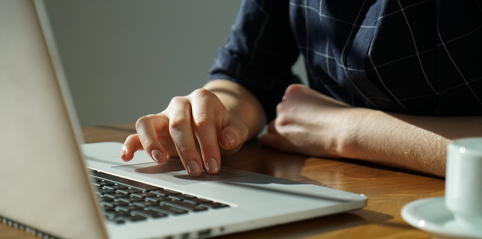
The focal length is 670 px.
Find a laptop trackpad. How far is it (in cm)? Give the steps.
Position in the image: (175, 172)
Endpoints: (112, 167), (245, 176)
Size in pixels = sqrt((245 - 112)^2 + (176 - 167)^2) = 133 px
Actual size: about 12.1 cm
Depth = focal length * actual size / size in pixels = 670 * 12.1 / 133 = 61.0 cm
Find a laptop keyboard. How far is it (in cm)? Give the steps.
Position in the image: (143, 200)
Endpoints: (94, 190), (228, 206)
Size in pixels = sqrt((228 - 94)^2 + (206 - 190)^2) = 135 px
Actual size: about 10.0 cm
Depth = focal length * actual size / size in pixels = 670 * 10.0 / 135 = 49.6 cm
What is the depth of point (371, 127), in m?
0.725
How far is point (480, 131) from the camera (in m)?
0.659
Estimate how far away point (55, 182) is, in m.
0.405
